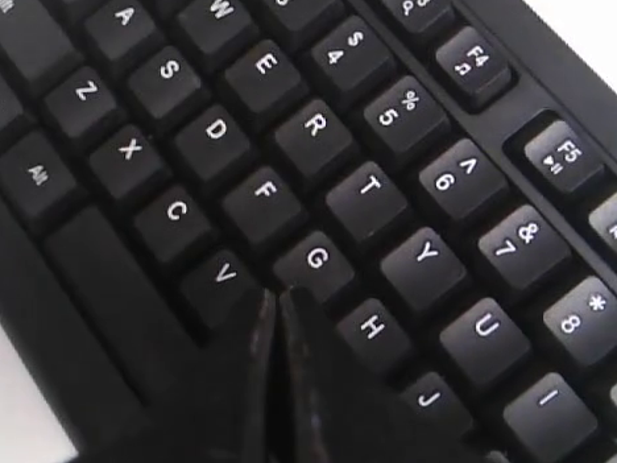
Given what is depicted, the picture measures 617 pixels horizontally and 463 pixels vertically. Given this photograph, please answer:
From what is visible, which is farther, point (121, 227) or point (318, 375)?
point (121, 227)

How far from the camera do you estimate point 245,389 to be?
0.265 ft

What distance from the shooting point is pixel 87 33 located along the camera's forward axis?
15.4 cm

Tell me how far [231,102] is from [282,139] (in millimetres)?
16

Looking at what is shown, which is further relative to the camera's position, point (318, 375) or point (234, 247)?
point (234, 247)

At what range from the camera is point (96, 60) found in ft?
0.51

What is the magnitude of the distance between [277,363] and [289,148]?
0.197 ft

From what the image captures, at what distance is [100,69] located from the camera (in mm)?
154

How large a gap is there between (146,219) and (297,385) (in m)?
0.08

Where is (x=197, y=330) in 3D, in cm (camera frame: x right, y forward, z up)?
(-2.5, 14.7, -2.2)

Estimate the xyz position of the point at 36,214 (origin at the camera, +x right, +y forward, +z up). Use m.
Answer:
(-0.065, 0.152, 0.004)

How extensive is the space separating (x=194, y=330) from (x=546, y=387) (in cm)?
7.4

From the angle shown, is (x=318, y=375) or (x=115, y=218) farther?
(x=115, y=218)

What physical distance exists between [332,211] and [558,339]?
0.05 meters

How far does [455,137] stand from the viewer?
0.15 metres

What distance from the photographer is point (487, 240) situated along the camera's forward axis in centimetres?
14.2

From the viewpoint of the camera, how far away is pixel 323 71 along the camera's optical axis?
14.8 cm

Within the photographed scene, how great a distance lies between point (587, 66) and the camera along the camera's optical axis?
14.8 cm

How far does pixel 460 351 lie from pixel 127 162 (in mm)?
85

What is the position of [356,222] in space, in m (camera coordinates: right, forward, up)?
(0.011, 0.144, 0.002)

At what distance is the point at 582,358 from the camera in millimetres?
137
